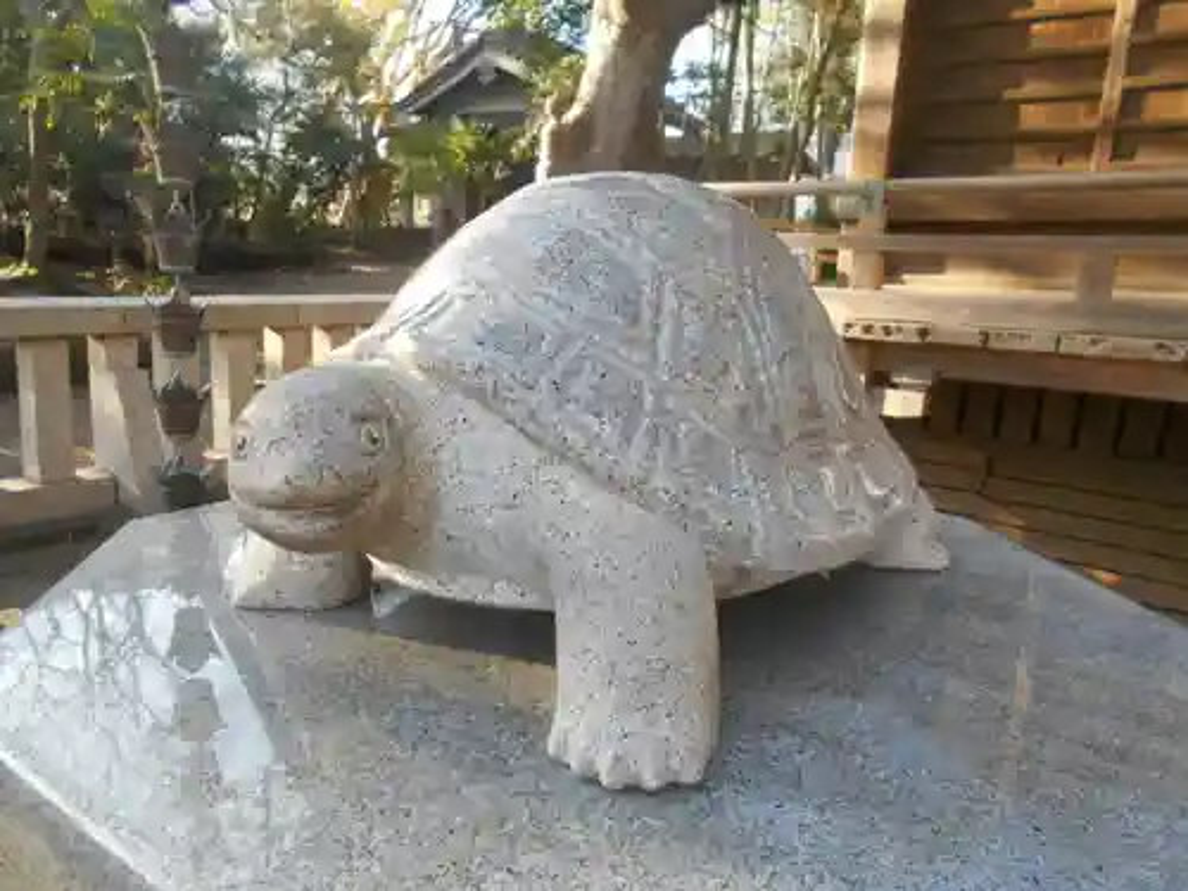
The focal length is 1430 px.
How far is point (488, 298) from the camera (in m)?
1.287
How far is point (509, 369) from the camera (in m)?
1.232
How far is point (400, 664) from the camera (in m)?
1.365
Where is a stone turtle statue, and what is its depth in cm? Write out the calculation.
Location: (592, 452)
Edge pixels: (243, 416), (927, 502)
Size in pixels = √((927 − 243)² + (502 − 416)²) = 689 px
Actual size ≈ 60.0 cm
Distance from the camera = focal length × actual size ÷ size in pixels = 1430 × 60.0 ÷ 689 = 124.5 cm
